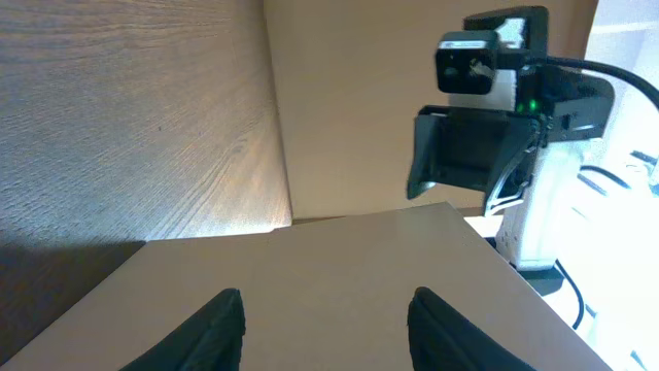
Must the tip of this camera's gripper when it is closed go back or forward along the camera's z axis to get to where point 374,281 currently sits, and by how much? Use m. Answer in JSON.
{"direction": "forward", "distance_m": 0.079}

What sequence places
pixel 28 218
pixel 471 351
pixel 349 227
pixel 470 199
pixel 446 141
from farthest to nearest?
pixel 470 199 → pixel 446 141 → pixel 349 227 → pixel 28 218 → pixel 471 351

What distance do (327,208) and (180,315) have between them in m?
0.910

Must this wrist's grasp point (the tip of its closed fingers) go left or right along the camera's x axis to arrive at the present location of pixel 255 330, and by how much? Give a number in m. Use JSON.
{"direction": "left", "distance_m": 0.033}

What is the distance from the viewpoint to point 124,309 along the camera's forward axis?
0.580 ft

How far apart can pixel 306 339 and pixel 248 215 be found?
0.419m

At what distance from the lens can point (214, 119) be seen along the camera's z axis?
16.41 inches

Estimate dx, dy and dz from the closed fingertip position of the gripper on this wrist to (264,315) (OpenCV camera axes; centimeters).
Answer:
(-3.1, 2.8, 6.3)

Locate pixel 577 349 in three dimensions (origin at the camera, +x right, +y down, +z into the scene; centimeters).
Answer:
(8.9, 5.9, 12.0)

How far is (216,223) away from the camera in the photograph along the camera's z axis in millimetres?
402

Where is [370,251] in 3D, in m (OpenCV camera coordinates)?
(0.024, 0.040, 0.204)

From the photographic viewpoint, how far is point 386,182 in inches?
40.61

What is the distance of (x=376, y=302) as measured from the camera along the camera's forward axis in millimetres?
158

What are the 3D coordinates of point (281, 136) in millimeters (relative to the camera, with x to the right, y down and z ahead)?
(-132, -133, 897)

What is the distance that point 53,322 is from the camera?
0.171 metres

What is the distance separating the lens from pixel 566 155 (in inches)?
13.67

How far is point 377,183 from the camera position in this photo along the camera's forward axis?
1032 mm

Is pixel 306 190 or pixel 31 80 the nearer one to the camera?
pixel 31 80

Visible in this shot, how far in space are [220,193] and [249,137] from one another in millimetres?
177

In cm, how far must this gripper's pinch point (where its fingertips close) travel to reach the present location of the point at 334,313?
6.4

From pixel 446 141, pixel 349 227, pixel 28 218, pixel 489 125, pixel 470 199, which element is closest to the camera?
pixel 28 218

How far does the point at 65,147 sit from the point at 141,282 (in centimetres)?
8.8

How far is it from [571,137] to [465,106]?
0.137m

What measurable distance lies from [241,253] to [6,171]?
12.5cm

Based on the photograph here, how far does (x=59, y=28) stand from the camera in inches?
7.37

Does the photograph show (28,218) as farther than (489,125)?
No
